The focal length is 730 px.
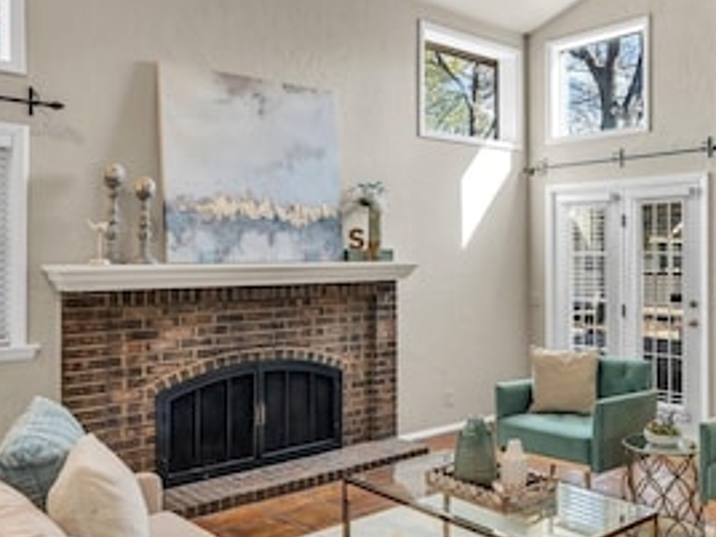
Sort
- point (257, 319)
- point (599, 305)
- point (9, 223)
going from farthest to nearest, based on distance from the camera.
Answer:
point (599, 305) → point (257, 319) → point (9, 223)

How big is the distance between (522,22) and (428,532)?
15.4ft

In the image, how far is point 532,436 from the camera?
14.5ft

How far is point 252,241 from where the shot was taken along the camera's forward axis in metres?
5.17

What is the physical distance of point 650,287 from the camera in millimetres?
5872

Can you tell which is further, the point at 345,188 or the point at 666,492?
the point at 345,188

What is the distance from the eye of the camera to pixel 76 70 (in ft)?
15.3

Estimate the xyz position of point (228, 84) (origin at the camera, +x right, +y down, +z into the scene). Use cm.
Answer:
(-79, -121, 514)

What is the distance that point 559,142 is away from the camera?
651 centimetres

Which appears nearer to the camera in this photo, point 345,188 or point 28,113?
point 28,113

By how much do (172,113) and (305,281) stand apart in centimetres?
135

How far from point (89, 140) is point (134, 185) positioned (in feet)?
1.12

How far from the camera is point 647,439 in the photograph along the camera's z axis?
3555 millimetres

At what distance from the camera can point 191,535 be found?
3.09 meters

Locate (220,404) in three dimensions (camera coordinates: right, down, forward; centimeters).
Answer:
(-84, 90, 511)

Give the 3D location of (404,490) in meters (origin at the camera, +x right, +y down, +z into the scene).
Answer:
(0.24, 1.02, 3.37)

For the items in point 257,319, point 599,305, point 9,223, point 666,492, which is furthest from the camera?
point 599,305

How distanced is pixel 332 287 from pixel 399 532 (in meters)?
2.10

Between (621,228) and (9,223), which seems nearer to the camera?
(9,223)

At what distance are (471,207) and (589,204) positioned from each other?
1.06m

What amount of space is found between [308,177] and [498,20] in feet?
8.17

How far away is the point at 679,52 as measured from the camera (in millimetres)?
5573

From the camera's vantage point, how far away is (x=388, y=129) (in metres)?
5.92
